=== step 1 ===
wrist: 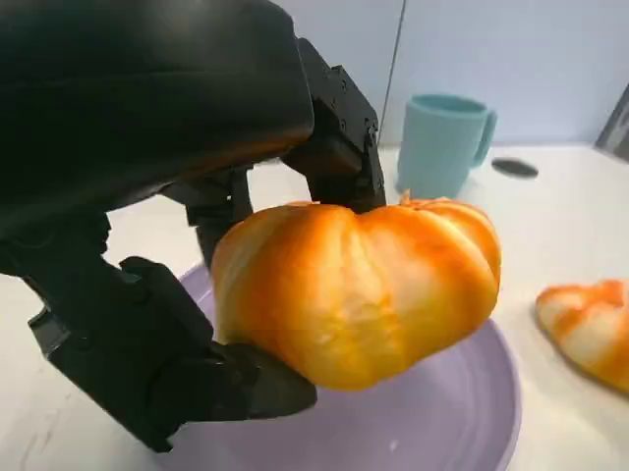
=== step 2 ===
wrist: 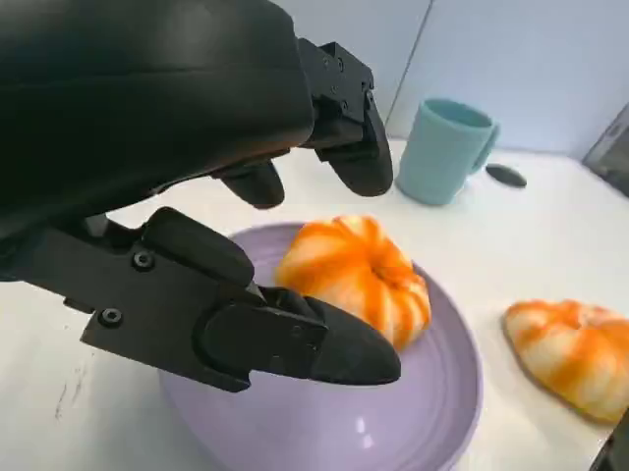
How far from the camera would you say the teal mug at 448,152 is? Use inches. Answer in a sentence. The teal mug at 448,152 sits 14.8 in from the camera.
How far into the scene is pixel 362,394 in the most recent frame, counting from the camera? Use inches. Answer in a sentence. The range from the camera to pixel 362,394 in the most recent frame is 9.5 in.
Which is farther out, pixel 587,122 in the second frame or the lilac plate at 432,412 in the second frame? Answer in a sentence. Between pixel 587,122 in the second frame and the lilac plate at 432,412 in the second frame, the more distant from the lens is pixel 587,122 in the second frame.
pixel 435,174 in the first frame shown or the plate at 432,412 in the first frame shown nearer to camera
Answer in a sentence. Comparing pixel 435,174 in the first frame shown and the plate at 432,412 in the first frame shown, the smaller distance from the camera belongs to the plate at 432,412 in the first frame shown.
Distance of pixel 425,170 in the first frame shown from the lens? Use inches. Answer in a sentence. By my estimate, pixel 425,170 in the first frame shown is 14.8 in from the camera.
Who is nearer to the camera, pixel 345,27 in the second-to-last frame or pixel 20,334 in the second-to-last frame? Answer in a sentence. Of pixel 345,27 in the second-to-last frame and pixel 20,334 in the second-to-last frame, the camera is closer to pixel 20,334 in the second-to-last frame.
